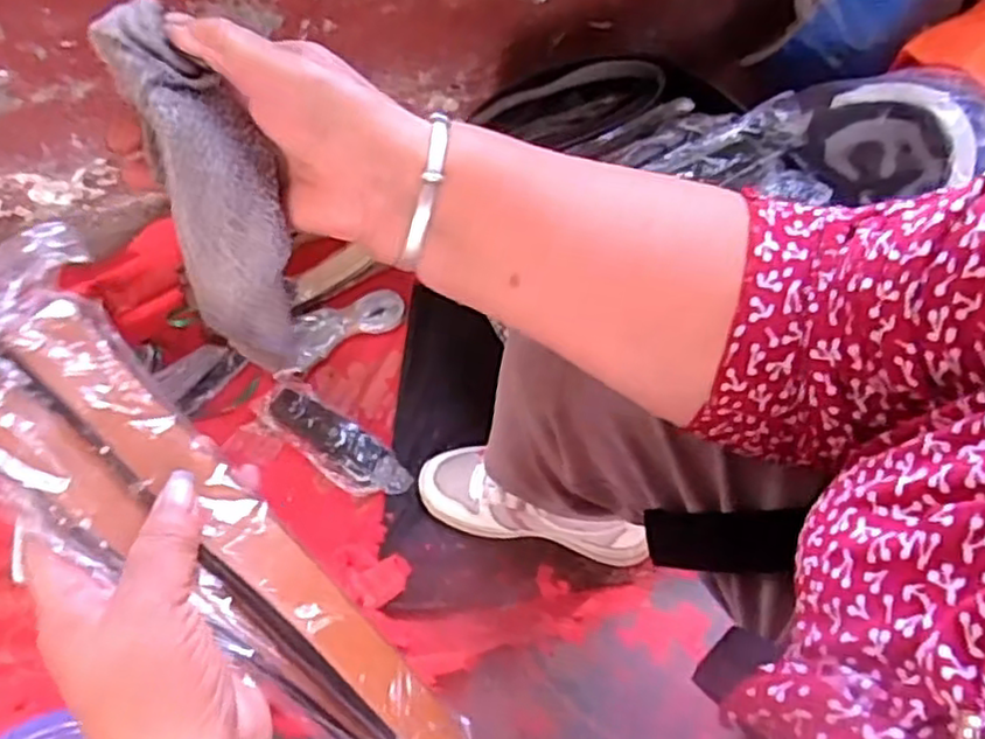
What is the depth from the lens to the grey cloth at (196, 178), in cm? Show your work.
Edges: (143, 0), (290, 370)
Actual span across the line of sight ≈ 17.4 cm
Apparent span = sqrt((290 - 143)^2 + (370 - 0)^2) = 398 px
Focal length ≈ 780 px
Depth = focal length * actual span / apparent span = 780 * 17.4 / 398 = 34.1 cm
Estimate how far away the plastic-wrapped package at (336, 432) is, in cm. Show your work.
Edges: (269, 394), (404, 494)
Actual span across the line of sight ≈ 19.0 cm
Apparent span = sqrt((404 - 269)^2 + (494 - 394)^2) = 168 px
Depth = focal length * actual span / apparent span = 780 * 19.0 / 168 = 88.2 cm
